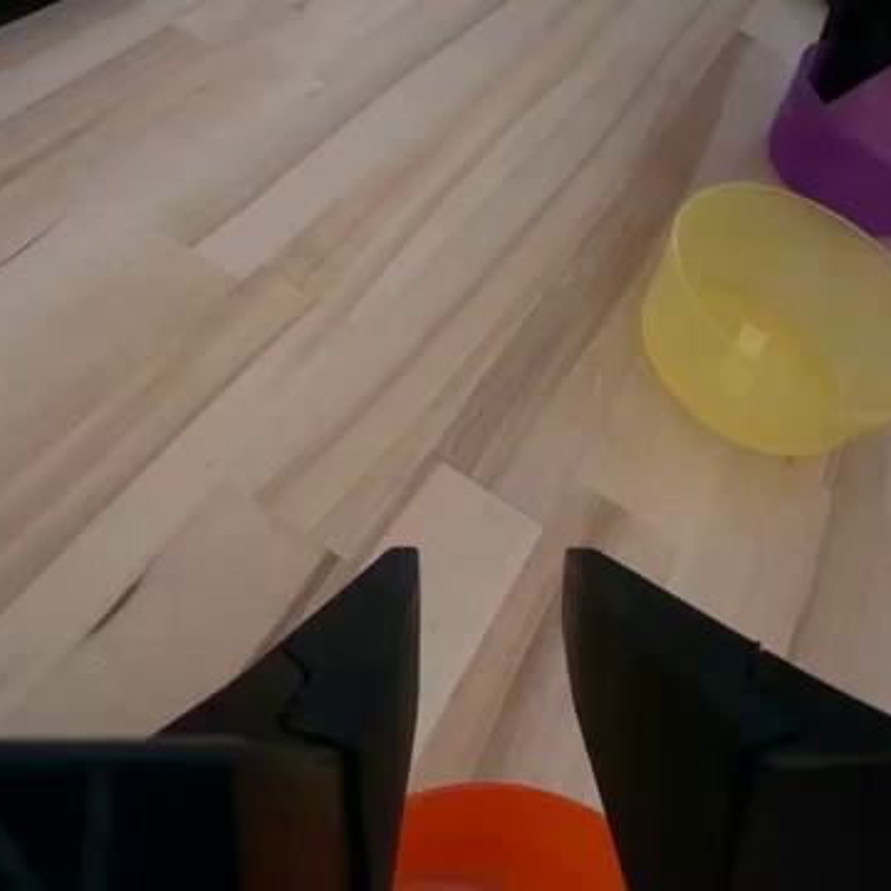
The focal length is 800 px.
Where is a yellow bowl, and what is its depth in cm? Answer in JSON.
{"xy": [795, 345], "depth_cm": 35.5}
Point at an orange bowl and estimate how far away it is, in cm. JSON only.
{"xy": [498, 837], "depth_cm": 21.0}
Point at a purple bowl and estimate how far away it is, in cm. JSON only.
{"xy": [887, 152], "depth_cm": 41.4}
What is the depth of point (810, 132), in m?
0.418
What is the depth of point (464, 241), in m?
0.337
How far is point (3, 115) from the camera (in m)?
0.301
